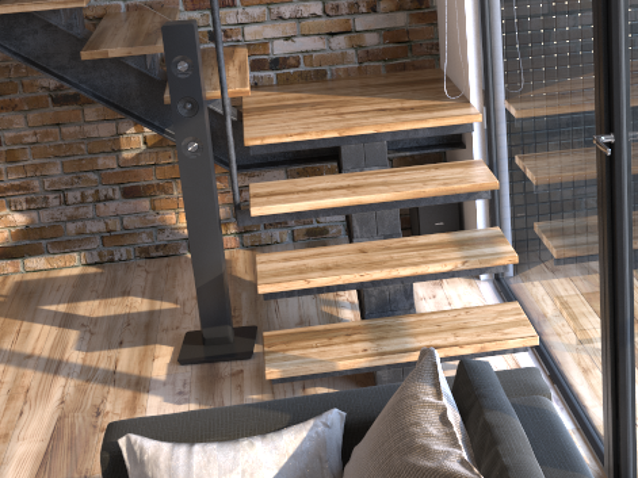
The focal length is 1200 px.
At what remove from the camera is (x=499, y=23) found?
13.8 feet

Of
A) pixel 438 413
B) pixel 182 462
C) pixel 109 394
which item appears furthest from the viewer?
pixel 109 394

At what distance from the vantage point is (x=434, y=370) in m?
2.49

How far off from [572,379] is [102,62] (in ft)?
7.20

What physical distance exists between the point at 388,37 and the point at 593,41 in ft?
7.51

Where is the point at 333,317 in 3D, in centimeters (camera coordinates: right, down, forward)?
(6, 30, 464)

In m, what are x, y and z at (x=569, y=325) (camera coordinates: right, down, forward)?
(0.78, 0.27, 3.69)

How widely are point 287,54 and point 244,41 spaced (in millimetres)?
195

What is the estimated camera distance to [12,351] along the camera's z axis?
465cm

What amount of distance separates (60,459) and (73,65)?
5.28 ft

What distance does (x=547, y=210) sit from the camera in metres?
3.80

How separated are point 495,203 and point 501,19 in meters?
0.83

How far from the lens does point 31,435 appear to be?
3.99m

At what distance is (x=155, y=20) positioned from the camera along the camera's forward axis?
478 cm

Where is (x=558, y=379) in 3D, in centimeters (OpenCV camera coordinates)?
(79, 46, 392)

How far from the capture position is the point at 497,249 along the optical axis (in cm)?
411

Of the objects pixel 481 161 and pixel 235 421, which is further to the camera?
pixel 481 161

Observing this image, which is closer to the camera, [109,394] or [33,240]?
[109,394]

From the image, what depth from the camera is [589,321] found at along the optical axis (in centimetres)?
344

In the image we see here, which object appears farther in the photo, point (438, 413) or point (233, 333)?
point (233, 333)

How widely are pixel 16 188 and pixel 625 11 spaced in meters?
3.24

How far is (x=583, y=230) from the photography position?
134 inches

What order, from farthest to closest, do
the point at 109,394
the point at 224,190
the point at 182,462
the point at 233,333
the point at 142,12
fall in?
the point at 224,190, the point at 142,12, the point at 233,333, the point at 109,394, the point at 182,462
